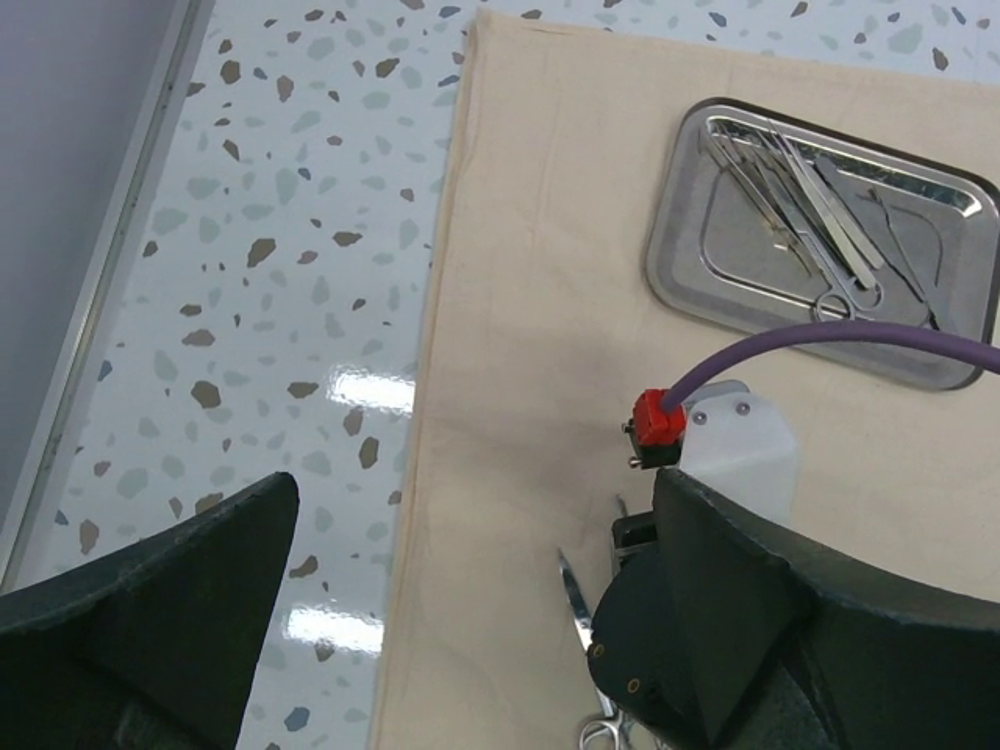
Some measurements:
1. how far till the fingertips are even with the tray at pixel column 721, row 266
I need it in centimeters. Answer in JSON.
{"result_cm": 25.9}
2. What direction, left or right, puts the gripper in line with the tray? Answer in JSON.
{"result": "right"}
